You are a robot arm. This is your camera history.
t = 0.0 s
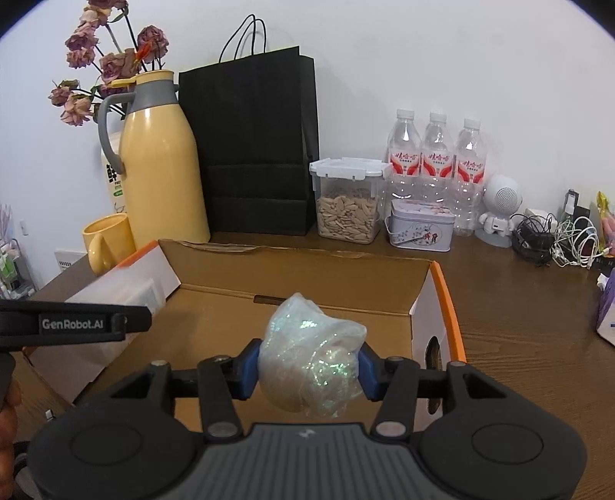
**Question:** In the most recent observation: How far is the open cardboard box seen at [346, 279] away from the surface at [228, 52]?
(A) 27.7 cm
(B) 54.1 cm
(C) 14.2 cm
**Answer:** (B)

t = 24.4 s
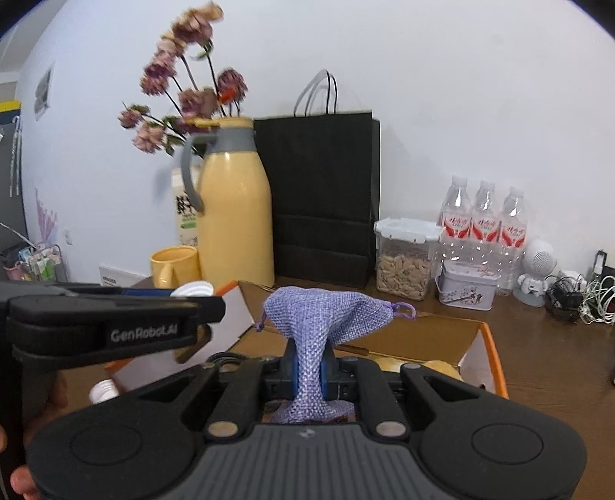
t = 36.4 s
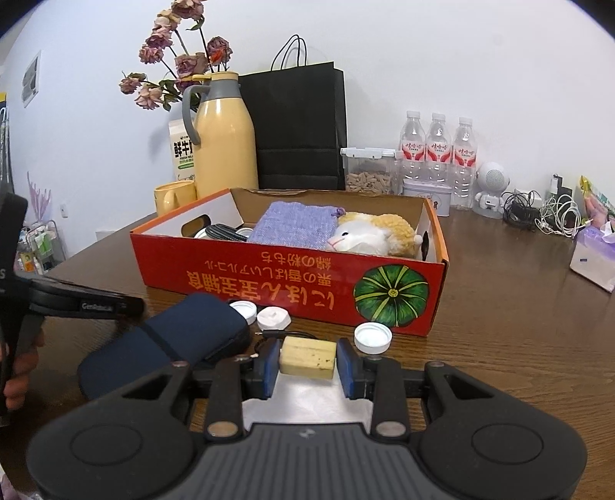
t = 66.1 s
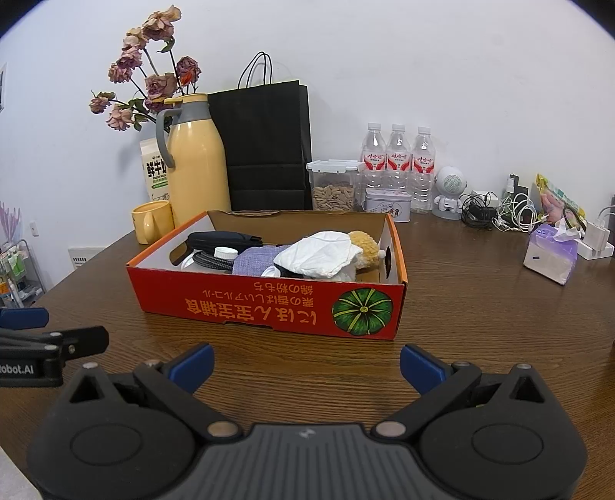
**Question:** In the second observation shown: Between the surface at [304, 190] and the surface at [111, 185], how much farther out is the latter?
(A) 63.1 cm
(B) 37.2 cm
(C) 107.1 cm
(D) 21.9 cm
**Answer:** (B)

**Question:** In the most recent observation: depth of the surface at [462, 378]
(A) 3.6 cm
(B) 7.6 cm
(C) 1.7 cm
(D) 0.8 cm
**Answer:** (B)

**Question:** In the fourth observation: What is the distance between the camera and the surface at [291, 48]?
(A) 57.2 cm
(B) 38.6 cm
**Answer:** (A)

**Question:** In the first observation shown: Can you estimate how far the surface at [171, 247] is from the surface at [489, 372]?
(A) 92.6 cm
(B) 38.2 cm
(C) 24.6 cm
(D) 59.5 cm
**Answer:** (B)

